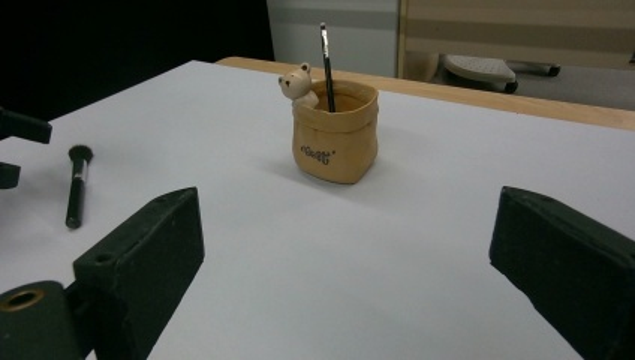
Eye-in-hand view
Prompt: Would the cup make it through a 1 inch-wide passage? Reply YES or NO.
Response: NO.

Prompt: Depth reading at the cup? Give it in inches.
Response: 11 inches.

